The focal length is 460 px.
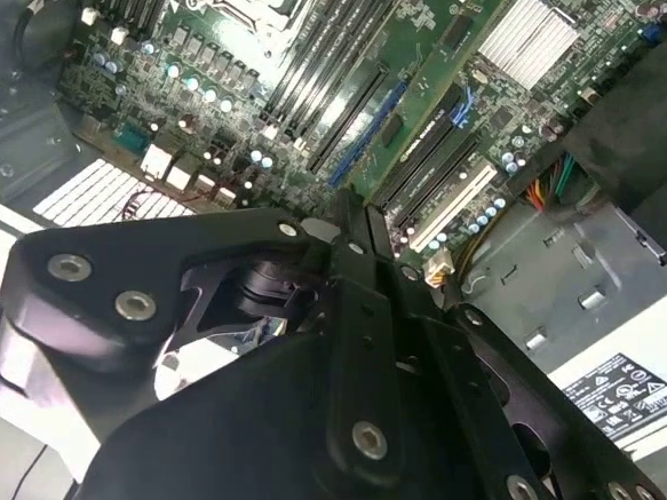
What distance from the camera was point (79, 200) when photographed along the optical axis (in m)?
0.273

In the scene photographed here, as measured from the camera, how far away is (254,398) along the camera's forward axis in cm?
7.2

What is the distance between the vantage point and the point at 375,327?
0.093 meters

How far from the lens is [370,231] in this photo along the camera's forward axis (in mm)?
151

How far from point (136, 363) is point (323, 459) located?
32 mm

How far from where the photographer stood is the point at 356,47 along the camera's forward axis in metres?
0.289

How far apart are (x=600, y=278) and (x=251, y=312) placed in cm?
20.8

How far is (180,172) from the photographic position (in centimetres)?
32.1

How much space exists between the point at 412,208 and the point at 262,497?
30.1cm

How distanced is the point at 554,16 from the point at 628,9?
4.6 centimetres

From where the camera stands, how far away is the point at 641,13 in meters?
0.268

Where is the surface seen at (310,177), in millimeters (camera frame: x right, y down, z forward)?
(-18, -55, 347)

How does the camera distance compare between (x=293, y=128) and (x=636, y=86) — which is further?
(x=293, y=128)

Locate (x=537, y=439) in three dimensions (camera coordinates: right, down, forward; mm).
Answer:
(46, 43, 103)

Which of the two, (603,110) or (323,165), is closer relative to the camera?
(603,110)

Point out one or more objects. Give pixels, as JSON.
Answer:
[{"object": "ram", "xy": [442, 85]}]

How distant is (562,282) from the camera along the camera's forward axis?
0.264 m
